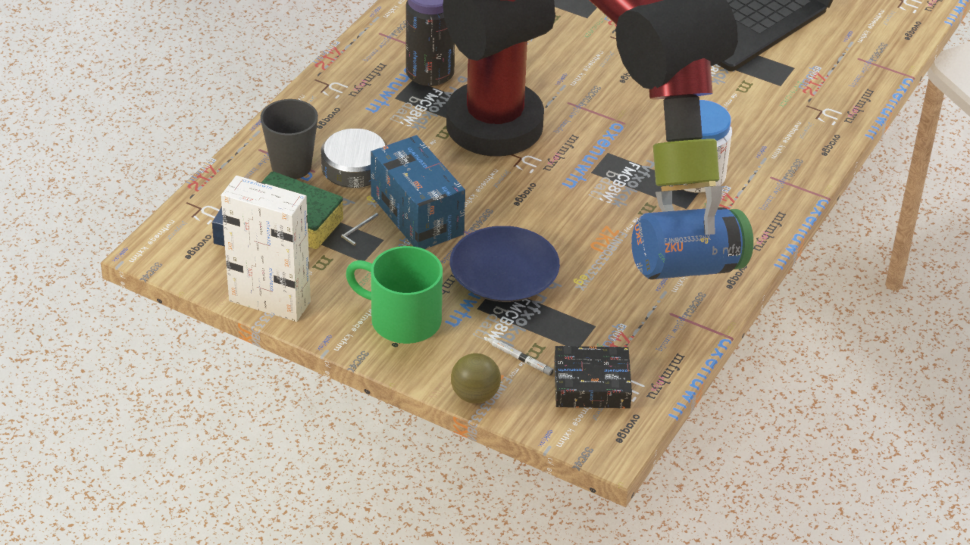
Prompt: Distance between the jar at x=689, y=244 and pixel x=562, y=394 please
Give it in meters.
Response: About 0.2 m

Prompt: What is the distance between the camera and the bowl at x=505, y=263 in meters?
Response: About 2.6 m

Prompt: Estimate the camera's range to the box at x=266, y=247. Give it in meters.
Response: About 2.4 m

